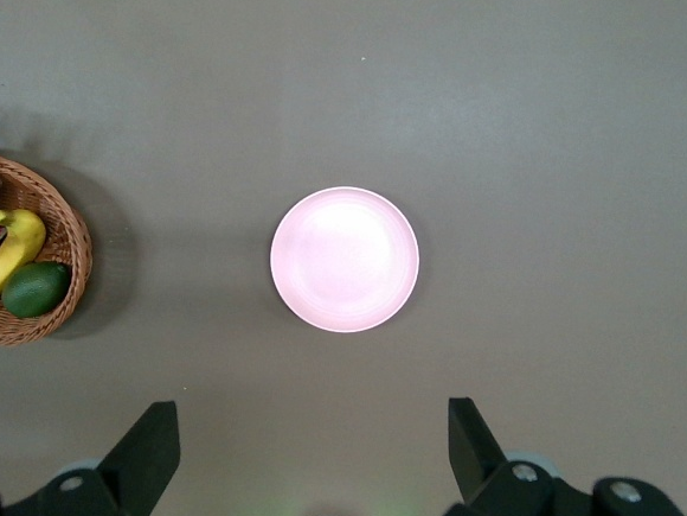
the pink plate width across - 0.20m
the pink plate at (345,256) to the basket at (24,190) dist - 0.44m
